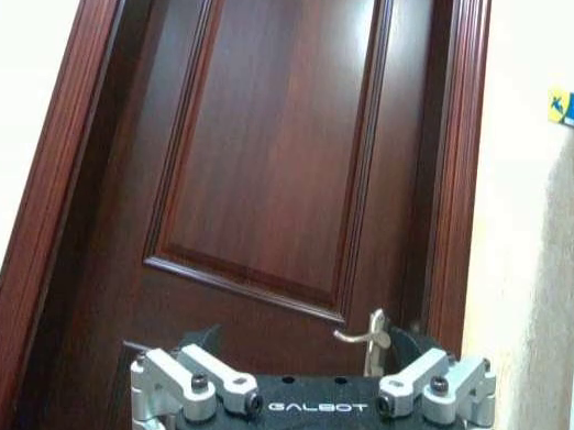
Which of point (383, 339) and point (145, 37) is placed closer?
point (383, 339)

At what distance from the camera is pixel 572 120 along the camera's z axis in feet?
2.54

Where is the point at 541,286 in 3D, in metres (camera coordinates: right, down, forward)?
(0.510, 0.107, 0.706)

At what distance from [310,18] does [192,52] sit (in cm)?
29.5

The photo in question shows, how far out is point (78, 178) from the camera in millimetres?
692

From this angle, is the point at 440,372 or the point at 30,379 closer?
the point at 440,372

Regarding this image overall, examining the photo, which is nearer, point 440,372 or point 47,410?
point 440,372

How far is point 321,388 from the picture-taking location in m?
0.13

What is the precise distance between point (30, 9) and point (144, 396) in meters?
0.84

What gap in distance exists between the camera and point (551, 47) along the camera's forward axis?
31.46 inches

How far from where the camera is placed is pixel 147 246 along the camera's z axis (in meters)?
0.77

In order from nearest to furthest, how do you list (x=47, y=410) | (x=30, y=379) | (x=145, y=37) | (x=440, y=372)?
(x=440, y=372) < (x=30, y=379) < (x=47, y=410) < (x=145, y=37)

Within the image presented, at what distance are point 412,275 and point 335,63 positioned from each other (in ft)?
1.37

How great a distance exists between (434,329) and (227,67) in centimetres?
62.5

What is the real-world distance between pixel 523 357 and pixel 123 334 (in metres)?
0.80

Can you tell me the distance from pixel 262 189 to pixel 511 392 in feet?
1.91

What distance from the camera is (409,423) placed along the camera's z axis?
0.399 feet

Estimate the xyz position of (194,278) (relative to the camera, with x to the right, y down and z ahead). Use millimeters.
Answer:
(-199, 101, 761)

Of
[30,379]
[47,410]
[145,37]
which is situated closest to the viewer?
[30,379]

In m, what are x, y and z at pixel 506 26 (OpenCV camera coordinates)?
(0.498, -0.320, 0.800)

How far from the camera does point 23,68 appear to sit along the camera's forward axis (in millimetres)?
713

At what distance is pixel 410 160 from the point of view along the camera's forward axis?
834 mm

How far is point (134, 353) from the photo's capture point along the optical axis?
726mm
